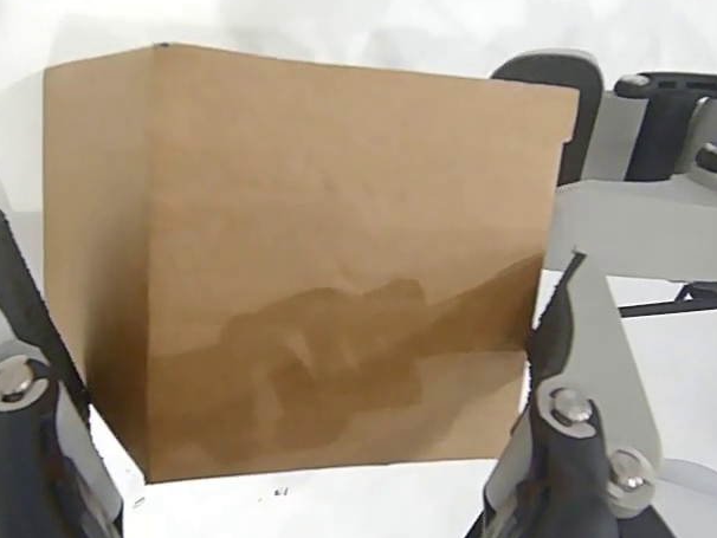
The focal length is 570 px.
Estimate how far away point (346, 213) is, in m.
0.103
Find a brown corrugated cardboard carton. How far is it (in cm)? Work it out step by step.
Pixel: (296, 263)
Opposite edges: (268, 471), (313, 64)
Span in the image = sqrt((313 - 268)^2 + (471 - 64)^2) = 409 px
Physical span: about 7.6 cm
Depth = focal length * physical span / span in the image = 570 * 7.6 / 409 = 10.6 cm
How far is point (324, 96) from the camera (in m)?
0.097
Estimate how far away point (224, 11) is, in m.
0.181
